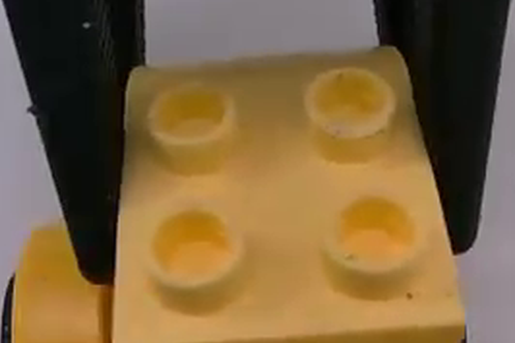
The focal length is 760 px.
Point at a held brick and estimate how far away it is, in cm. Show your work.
Position in the image: (287, 227)
Edges: (119, 236), (446, 232)
Size in the image = sqrt((446 - 119)^2 + (236 - 232)^2) = 327 px
True size ≈ 3.4 cm
Distance from the camera = focal length * true size / size in the image = 760 * 3.4 / 327 = 7.9 cm
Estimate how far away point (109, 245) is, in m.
0.083
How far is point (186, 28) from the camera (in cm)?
18.2
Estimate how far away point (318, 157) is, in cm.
8.4
